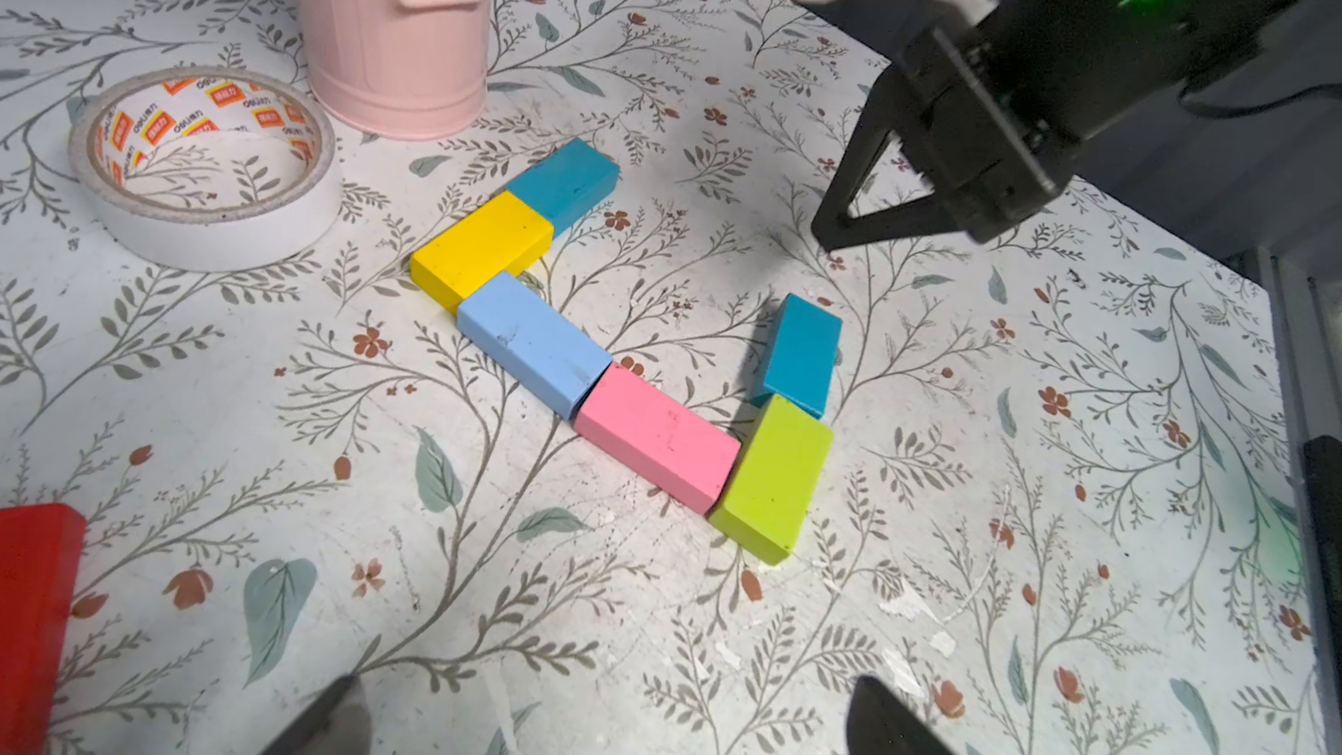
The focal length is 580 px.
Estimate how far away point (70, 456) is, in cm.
18.3
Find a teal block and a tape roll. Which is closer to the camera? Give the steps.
Teal block: at (569, 182), depth ≈ 28.8 cm
Tape roll: at (203, 157), depth ≈ 25.8 cm
Compare the depths: 25.8 < 28.8
Answer: tape roll
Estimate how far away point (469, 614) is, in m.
0.187
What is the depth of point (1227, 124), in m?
0.440
